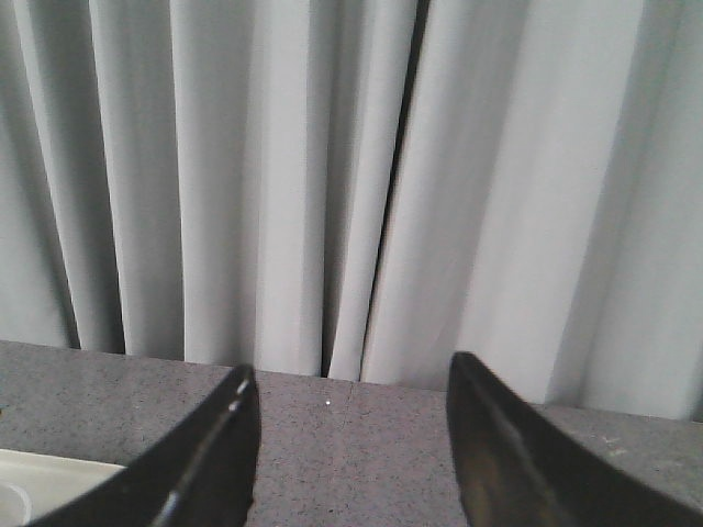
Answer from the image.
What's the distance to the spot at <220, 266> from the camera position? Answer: 69.3 centimeters.
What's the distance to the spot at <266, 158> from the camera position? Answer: 62.9 centimeters.
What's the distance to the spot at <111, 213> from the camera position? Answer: 71.7 centimeters.
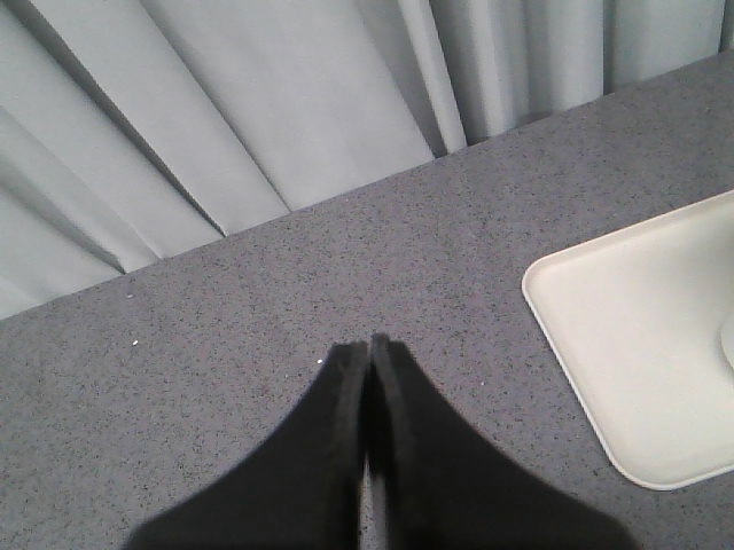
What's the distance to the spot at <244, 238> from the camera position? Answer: 69.5 centimeters.
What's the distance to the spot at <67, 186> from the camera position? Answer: 61.7 centimeters.
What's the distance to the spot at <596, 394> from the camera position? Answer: 44.6 centimeters.
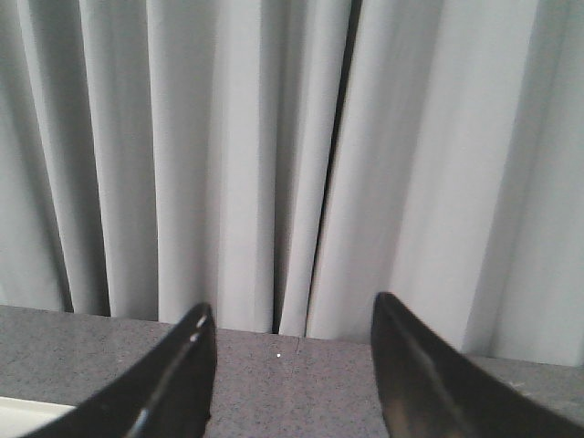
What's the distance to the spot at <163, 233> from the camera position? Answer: 67.8 centimeters.
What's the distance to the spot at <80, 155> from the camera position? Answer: 69.0 centimeters.
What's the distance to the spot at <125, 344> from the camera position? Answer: 67.0 centimeters.
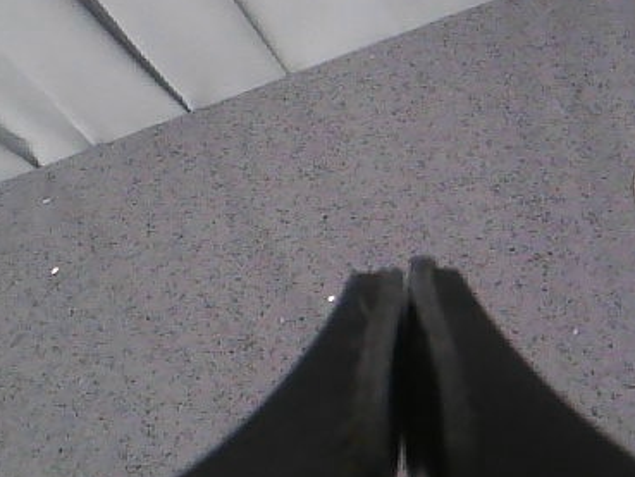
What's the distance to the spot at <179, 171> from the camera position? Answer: 67.9 centimeters.
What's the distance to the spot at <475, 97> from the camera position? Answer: 60.5 centimeters.
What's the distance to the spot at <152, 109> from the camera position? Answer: 70.7 centimeters.
